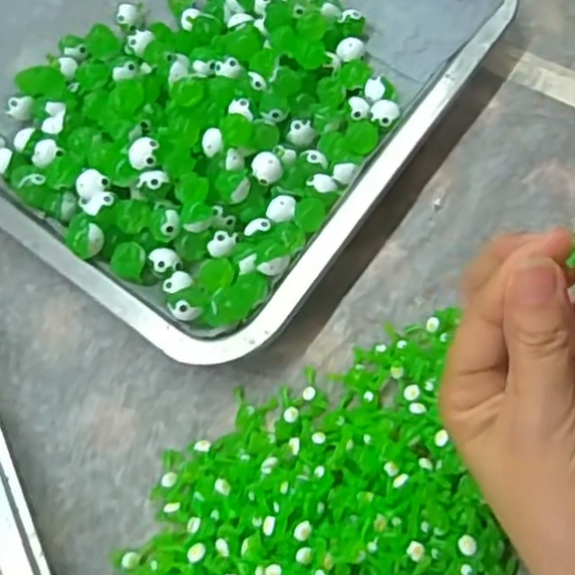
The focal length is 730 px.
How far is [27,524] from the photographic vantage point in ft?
1.02

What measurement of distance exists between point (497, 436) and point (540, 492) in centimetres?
2.3

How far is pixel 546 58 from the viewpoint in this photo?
362 mm

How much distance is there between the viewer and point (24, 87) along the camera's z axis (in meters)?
0.39

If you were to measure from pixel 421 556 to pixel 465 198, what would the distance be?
158mm

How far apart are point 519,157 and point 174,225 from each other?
0.17 m

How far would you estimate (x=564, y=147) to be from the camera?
34.3 centimetres

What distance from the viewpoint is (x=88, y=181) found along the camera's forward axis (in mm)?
349

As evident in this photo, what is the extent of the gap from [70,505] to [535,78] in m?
0.29

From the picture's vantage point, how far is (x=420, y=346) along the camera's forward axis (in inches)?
12.71

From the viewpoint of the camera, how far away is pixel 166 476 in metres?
0.32

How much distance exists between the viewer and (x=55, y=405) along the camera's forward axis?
13.58 inches

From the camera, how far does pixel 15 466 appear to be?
0.33 metres

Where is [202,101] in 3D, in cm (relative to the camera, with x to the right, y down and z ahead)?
(-4.1, -9.2, 35.4)

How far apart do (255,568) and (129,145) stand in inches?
7.52

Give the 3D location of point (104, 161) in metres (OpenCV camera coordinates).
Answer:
(-0.086, -0.062, 0.355)

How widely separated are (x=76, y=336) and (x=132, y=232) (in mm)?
54

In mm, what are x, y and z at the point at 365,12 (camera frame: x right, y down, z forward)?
(43, -153, 385)
